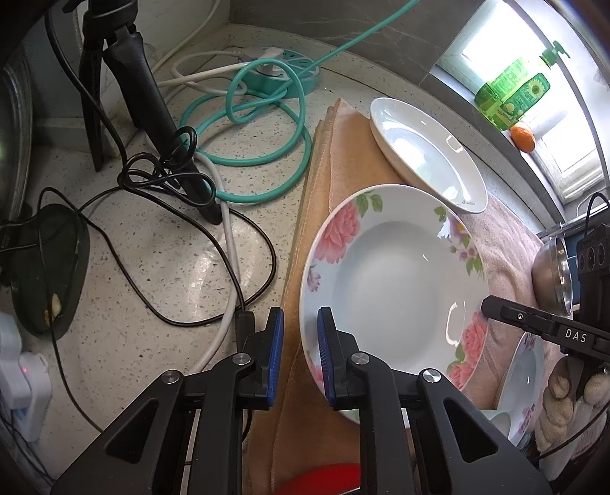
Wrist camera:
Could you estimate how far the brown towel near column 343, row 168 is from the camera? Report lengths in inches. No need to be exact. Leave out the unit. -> 7
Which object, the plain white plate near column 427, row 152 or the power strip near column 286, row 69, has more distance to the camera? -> plain white plate
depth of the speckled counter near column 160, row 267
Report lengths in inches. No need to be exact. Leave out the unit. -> 7
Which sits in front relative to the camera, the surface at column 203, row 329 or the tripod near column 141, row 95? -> tripod near column 141, row 95
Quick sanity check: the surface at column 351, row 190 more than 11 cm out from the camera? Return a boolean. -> true
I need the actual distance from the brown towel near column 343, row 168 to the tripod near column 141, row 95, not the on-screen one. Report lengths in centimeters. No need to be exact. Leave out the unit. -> 16
